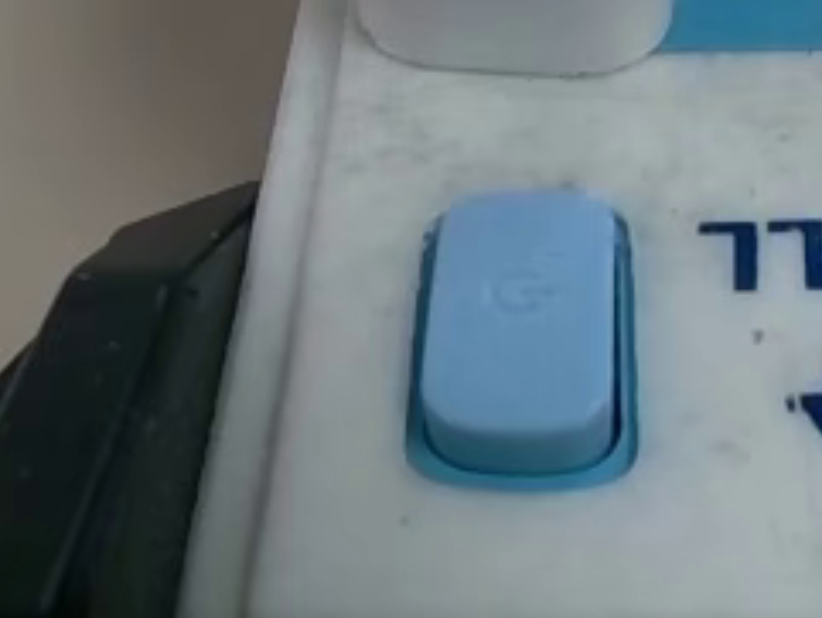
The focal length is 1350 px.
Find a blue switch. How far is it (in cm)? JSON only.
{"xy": [523, 336], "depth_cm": 7.8}
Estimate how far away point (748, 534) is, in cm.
7.3
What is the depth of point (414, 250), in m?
0.087
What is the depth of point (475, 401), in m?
0.075
